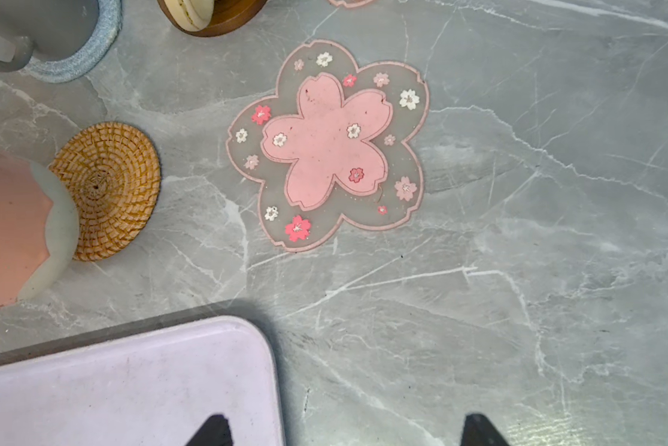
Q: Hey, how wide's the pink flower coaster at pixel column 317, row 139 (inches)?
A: 5.8 inches
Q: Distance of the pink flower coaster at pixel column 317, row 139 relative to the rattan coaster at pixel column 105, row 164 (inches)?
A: 6.9 inches
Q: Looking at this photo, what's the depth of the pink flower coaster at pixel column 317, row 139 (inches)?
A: 11.8 inches
